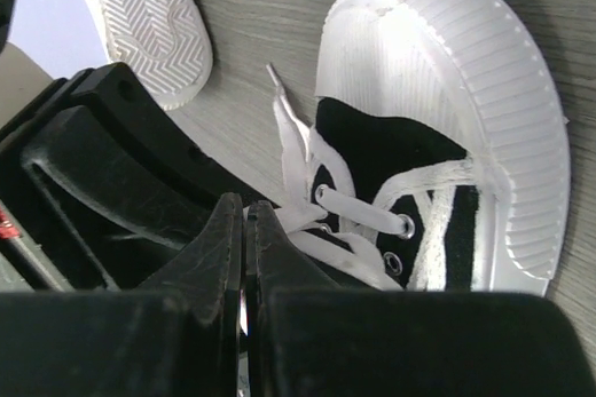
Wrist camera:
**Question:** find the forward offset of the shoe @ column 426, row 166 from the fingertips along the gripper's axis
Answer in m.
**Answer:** 0.013 metres

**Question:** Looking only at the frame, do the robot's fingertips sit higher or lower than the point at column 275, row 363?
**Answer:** higher

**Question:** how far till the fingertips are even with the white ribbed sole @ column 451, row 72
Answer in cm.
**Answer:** 2.8 centimetres

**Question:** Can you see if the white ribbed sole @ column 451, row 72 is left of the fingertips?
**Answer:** no

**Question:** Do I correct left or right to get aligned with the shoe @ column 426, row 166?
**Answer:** right

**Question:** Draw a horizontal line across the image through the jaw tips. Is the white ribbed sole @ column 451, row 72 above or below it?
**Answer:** above

